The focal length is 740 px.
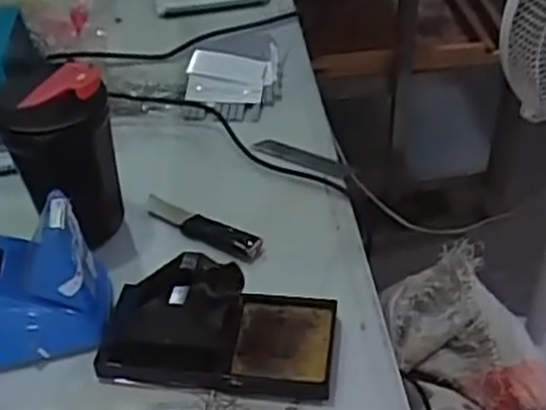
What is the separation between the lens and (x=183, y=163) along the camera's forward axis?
2.188 feet

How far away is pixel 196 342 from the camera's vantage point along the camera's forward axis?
504 mm

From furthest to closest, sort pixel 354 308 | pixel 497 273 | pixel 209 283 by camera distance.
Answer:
1. pixel 497 273
2. pixel 354 308
3. pixel 209 283

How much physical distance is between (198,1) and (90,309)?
1.721 ft

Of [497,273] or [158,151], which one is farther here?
[497,273]

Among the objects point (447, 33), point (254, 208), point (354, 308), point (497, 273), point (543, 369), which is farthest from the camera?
point (447, 33)

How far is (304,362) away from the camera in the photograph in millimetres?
498

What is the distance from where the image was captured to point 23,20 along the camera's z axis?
0.73m

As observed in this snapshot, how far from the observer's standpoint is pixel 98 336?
1.729 ft

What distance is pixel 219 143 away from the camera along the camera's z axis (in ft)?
2.22

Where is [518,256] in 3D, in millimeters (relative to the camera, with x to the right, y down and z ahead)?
(409, 86, 1234)

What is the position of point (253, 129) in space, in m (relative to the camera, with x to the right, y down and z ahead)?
(-0.020, -0.078, 0.757)

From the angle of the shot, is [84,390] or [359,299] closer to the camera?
[84,390]

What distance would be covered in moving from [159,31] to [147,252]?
38.3 centimetres

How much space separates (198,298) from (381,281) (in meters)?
1.37

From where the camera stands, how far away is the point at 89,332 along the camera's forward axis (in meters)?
0.52

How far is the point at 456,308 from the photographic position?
100.5 cm

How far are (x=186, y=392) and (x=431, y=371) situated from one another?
0.55m

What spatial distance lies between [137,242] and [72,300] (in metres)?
0.12

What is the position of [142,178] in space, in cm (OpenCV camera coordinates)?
(-11.5, -2.3, 64.2)

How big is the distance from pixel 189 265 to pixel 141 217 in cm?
14.6

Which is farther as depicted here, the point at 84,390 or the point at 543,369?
the point at 543,369

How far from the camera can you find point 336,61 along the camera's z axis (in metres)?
1.35
